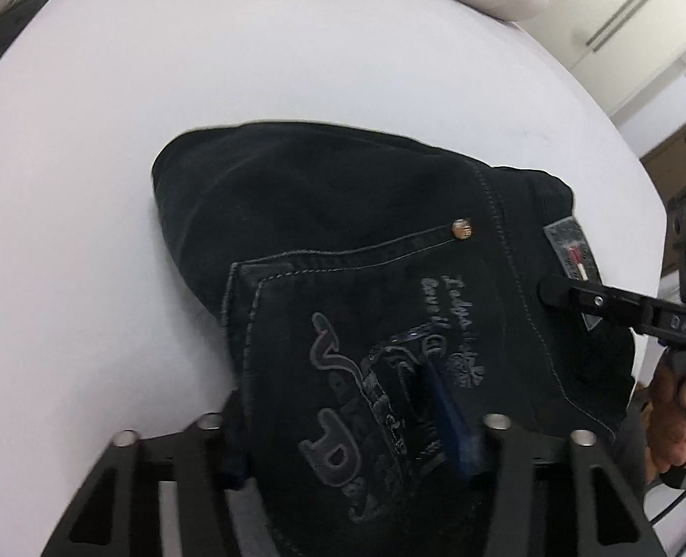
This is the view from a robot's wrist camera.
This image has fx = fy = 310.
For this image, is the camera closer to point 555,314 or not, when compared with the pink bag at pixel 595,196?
no pink bag in view

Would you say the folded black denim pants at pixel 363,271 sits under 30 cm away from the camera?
yes

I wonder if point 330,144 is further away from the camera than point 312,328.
yes

